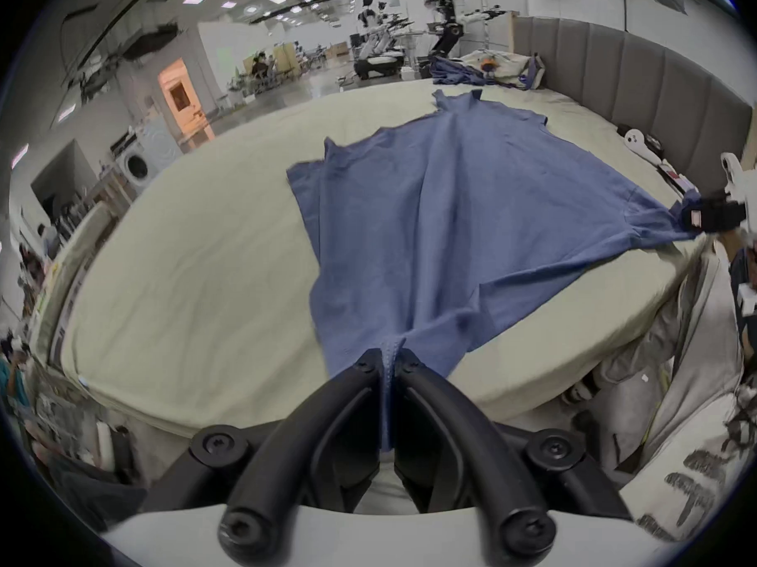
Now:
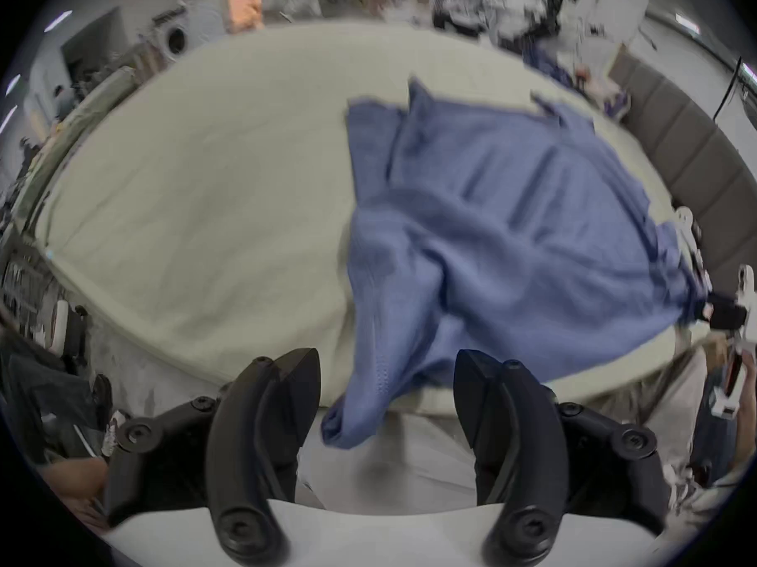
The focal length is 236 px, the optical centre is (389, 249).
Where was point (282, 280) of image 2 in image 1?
[251, 352]
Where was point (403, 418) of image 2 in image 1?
hidden
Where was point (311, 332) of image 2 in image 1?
[273, 380]
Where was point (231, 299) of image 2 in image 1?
[225, 373]
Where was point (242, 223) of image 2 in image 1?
[220, 322]
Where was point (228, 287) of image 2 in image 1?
[222, 366]
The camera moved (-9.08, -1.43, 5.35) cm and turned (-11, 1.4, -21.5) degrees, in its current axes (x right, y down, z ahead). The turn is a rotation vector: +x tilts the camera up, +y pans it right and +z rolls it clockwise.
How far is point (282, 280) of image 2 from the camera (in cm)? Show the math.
Same point in image 1: (251, 352)
Lens distortion: too large to triangulate
Depth ≈ 14.9 cm
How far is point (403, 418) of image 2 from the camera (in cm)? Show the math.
Same point in image 1: hidden, so can't triangulate
Depth ≈ 12.4 cm
